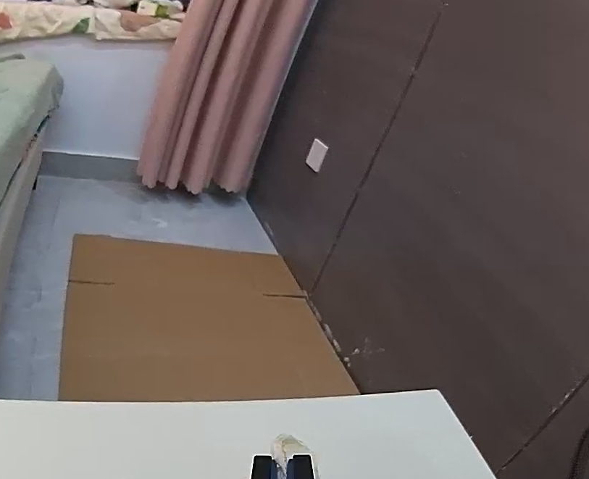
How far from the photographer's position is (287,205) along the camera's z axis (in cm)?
149.4

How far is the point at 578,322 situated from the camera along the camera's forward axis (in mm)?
586

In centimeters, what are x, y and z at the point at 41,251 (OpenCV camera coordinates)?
(-68.2, -0.2, 108.2)

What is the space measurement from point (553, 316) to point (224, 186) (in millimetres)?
1291

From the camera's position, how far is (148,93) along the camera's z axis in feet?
4.91

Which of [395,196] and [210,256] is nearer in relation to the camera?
[395,196]

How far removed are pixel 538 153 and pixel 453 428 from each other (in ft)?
1.85

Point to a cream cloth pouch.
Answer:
(285, 447)

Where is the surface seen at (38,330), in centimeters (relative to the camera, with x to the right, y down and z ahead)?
(-55.0, 16.9, 83.4)

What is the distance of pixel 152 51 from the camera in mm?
1427

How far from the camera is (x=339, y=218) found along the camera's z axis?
1.21 m

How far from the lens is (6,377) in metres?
0.70

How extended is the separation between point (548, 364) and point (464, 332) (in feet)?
0.64

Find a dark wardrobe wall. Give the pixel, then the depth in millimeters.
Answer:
(527, 175), 719 millimeters

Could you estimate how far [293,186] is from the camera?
1469 mm

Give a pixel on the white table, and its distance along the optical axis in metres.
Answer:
(166, 436), 0.248 metres

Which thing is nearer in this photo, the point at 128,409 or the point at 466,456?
the point at 128,409

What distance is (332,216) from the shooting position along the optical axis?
124.5 cm

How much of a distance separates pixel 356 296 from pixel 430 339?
27.5 centimetres
